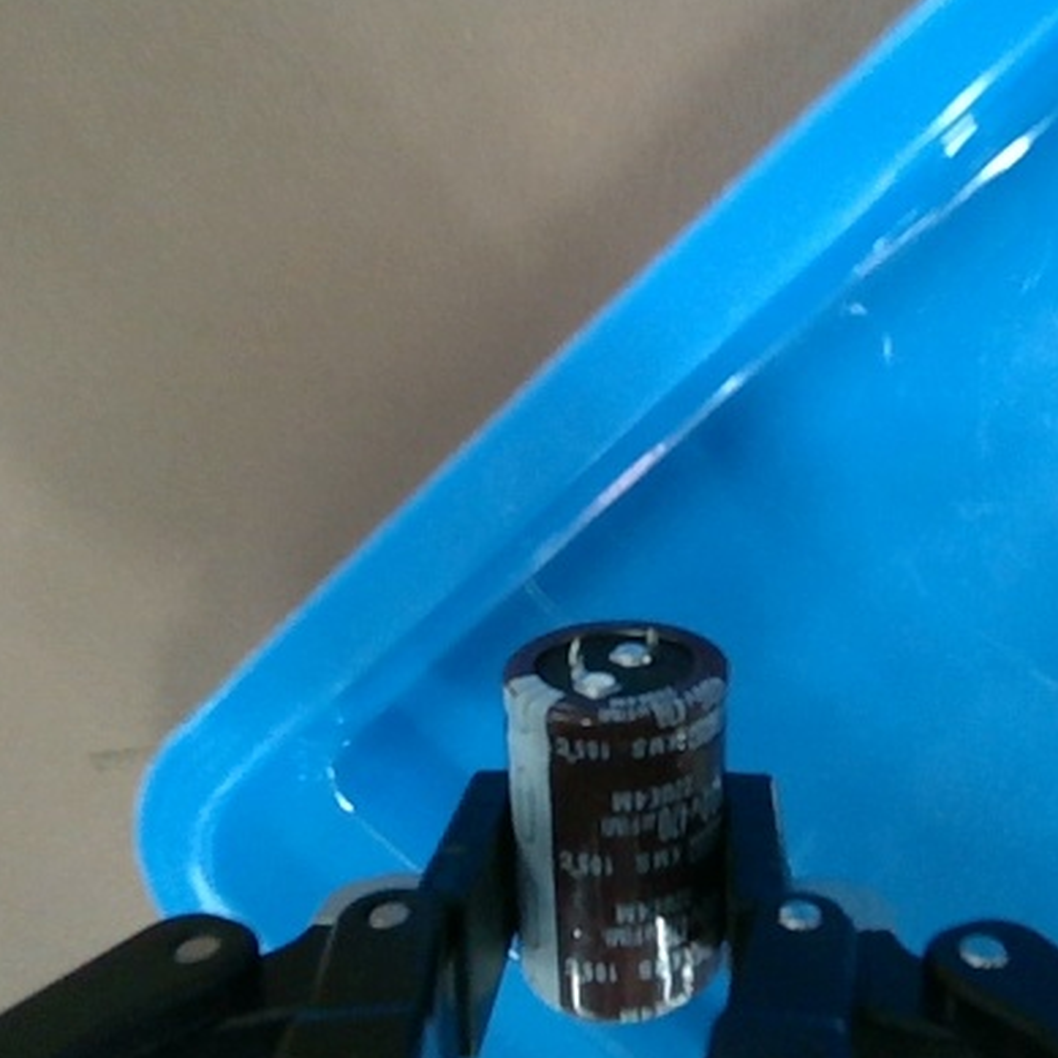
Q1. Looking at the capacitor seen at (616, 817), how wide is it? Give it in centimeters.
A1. 2.8

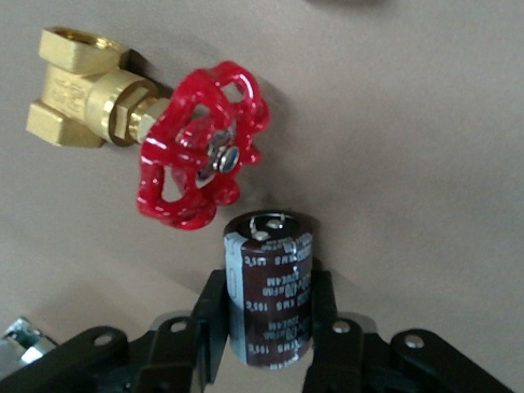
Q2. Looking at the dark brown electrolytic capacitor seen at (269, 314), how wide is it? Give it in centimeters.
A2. 2.8

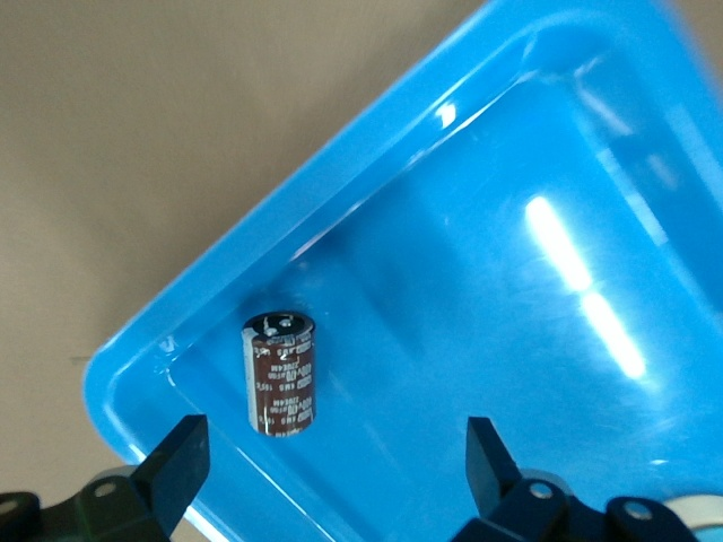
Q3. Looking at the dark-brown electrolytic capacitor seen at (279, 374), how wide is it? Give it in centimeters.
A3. 2.7

